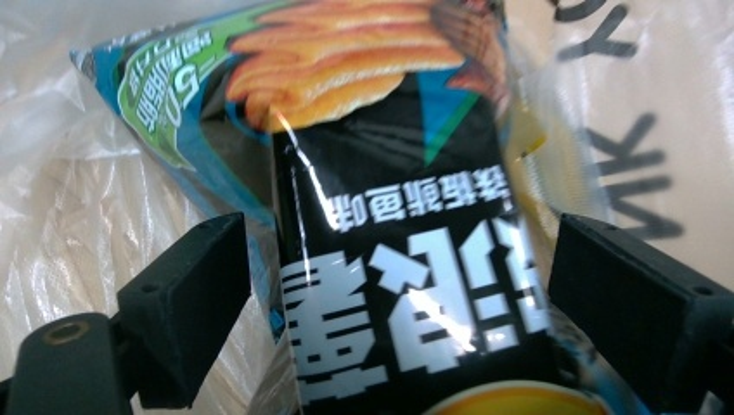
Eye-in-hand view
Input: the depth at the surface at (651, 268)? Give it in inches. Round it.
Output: The surface at (651, 268) sits about 3 in away.
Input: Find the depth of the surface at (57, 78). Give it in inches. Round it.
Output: The surface at (57, 78) sits about 5 in away.
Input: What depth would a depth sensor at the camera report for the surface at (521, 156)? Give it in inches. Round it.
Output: Somewhere near 7 in.
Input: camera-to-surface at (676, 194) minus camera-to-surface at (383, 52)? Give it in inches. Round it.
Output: My estimate is 2 in.
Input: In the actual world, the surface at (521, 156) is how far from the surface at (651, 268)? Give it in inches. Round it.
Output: Best guess: 4 in.
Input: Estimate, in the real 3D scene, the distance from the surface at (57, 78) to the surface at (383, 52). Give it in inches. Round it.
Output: Looks like 5 in.
